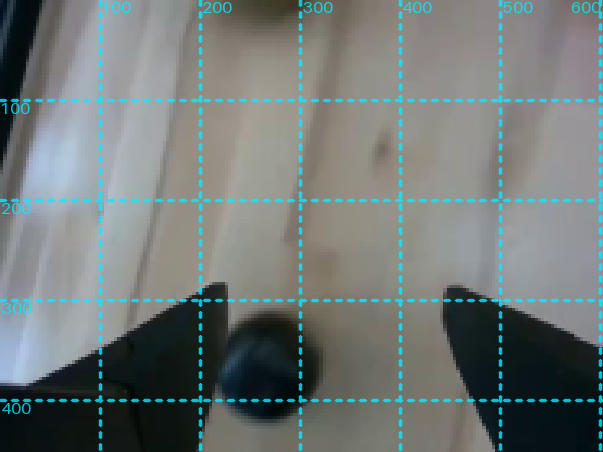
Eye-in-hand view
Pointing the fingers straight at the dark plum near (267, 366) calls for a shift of 26mm left and 77mm down.
